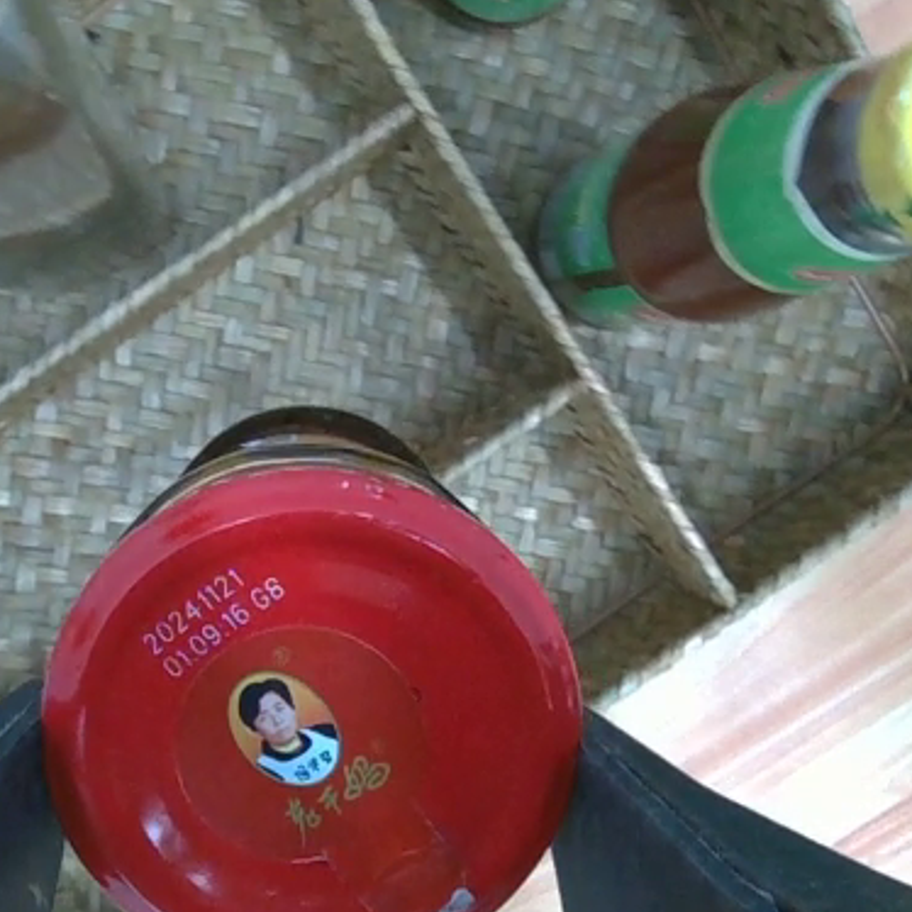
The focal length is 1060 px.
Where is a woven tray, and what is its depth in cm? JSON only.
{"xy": [357, 257], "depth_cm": 33.1}
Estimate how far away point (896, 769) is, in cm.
37.7
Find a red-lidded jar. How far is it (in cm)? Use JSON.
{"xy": [313, 691], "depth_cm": 12.3}
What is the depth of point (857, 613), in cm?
36.4
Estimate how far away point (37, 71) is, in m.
0.159
